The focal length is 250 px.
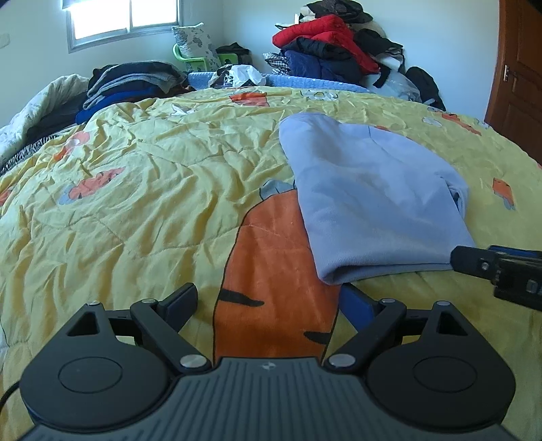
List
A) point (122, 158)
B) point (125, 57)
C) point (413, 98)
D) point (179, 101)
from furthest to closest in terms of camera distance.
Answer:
point (125, 57), point (413, 98), point (179, 101), point (122, 158)

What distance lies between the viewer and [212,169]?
0.266m

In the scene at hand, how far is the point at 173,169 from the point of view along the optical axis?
0.271m

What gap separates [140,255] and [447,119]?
75.5cm

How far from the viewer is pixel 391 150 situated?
0.862ft

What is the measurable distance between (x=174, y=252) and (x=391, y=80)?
173.1cm

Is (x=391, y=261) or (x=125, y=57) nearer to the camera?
(x=391, y=261)

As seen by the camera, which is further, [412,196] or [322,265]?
[412,196]

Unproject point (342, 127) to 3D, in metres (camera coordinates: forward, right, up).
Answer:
(0.320, 0.103, 0.135)

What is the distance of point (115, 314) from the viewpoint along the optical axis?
0.262 feet

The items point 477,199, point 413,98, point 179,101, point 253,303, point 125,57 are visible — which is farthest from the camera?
point 125,57

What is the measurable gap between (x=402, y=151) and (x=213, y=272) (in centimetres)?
24.7

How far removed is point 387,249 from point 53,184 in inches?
15.58

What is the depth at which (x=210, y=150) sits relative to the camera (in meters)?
0.301

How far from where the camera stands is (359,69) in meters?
1.263

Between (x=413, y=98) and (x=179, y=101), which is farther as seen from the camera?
(x=413, y=98)

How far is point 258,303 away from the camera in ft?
0.488

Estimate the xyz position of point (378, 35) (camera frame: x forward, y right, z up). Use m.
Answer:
(1.256, 0.768, 1.310)

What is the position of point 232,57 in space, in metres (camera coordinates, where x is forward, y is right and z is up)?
(1.875, -0.313, 1.481)

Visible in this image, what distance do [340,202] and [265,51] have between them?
8.168ft

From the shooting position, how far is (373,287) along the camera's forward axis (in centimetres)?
15.7

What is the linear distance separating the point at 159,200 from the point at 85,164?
183 millimetres

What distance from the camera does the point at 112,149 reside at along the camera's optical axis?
12.79 inches
